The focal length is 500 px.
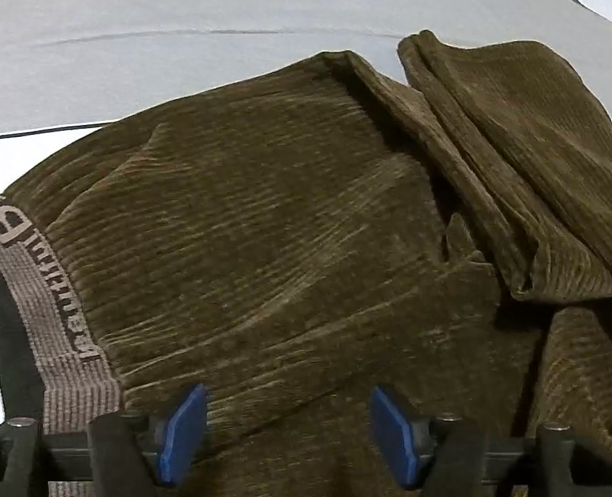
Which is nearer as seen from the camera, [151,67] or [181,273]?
[181,273]

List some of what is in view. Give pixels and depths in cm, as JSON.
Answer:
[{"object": "grey bedsheet", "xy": [106, 29], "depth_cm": 45.6}]

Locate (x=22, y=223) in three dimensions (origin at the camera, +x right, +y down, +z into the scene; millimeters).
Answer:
(-184, -18, 284)

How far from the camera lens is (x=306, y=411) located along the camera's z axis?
25.7 cm

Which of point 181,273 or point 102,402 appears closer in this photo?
point 102,402

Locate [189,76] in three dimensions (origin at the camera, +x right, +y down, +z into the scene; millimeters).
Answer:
(-106, -159, 427)

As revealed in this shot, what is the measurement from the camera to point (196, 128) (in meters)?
0.367

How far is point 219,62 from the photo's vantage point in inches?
17.56

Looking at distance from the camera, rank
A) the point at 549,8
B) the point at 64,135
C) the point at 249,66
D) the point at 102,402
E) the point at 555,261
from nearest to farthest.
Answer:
the point at 102,402, the point at 555,261, the point at 64,135, the point at 249,66, the point at 549,8

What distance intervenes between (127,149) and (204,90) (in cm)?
10.7

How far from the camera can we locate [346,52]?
0.423 metres

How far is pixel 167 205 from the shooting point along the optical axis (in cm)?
31.8

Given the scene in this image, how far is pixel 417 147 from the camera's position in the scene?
37.1 cm

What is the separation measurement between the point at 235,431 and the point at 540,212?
24.2 cm

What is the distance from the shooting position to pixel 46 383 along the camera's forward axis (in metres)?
0.244

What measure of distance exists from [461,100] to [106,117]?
12.15 inches

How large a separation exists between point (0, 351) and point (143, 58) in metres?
0.308

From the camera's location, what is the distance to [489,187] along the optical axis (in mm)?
321
